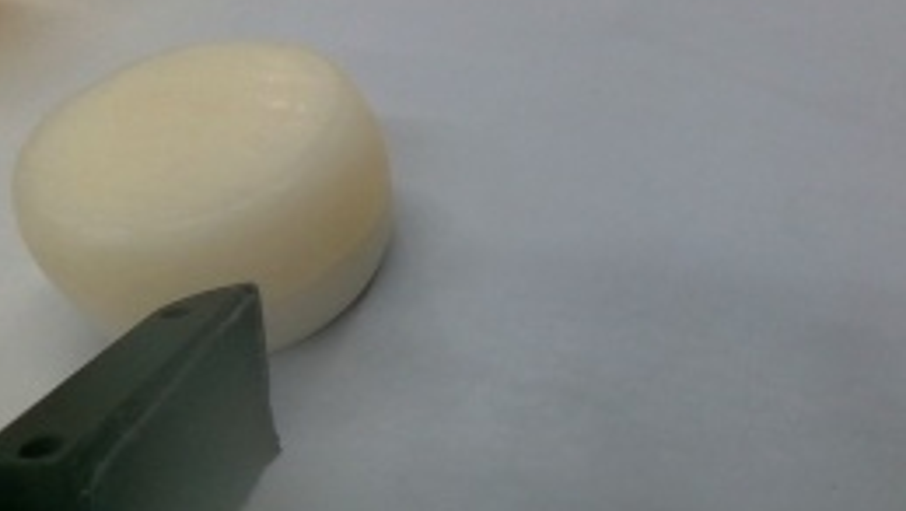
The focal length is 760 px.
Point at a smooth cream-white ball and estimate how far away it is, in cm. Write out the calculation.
Position in the image: (201, 176)
Edge pixels: (15, 196), (390, 196)
Size in pixels = 390 − 15 = 375 px
Real size ≈ 6.5 cm
Depth = focal length × real size ÷ size in pixels = 760 × 6.5 ÷ 375 = 13.2 cm
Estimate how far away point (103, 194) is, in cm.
12.8
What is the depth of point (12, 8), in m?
0.25
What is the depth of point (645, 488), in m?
0.13
